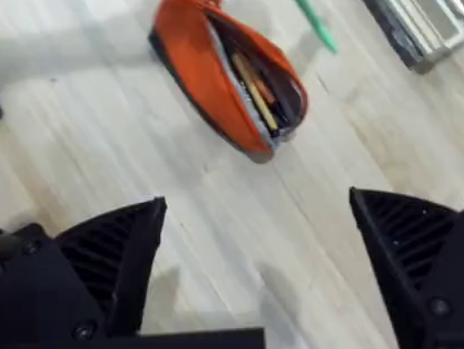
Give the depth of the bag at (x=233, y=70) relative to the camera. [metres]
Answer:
0.503 metres.
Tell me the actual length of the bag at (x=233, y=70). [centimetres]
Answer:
22.9 centimetres.
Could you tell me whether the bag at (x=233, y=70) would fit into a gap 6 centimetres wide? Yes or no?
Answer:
No.
